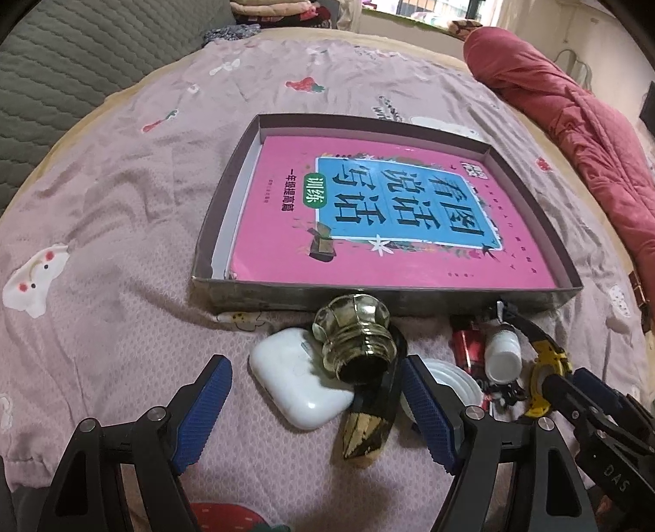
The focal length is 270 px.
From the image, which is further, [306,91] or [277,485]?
[306,91]

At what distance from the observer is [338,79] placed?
1.441 feet

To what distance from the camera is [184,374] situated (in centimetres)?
12.8

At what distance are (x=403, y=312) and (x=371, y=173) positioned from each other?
0.149m

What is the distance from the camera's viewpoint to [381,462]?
0.384ft

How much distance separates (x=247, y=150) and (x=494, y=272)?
248 mm

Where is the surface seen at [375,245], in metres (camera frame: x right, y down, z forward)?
(0.036, -0.015, 0.195)

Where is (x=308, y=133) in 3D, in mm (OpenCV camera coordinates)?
(-21, -155, 285)

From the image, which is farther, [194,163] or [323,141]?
[323,141]

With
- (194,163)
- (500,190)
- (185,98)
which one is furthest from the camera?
(185,98)

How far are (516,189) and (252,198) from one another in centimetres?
29.0

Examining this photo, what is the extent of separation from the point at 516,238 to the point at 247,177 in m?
0.268

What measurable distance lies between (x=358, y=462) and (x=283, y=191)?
0.209 m

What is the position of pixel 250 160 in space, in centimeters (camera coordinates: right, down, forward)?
(-7.4, -10.4, 24.2)

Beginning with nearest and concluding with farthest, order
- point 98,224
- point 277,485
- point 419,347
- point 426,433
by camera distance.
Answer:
point 426,433 → point 277,485 → point 419,347 → point 98,224

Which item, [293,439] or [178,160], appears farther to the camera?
[178,160]

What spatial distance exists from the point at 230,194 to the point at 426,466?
23.5cm

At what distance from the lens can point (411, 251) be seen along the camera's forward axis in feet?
0.637

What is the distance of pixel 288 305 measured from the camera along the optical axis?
0.150 meters

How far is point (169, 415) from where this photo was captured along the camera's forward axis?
6.2 centimetres

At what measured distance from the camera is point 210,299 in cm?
14.6

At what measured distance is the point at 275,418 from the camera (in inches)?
4.96

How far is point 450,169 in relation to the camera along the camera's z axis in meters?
0.280
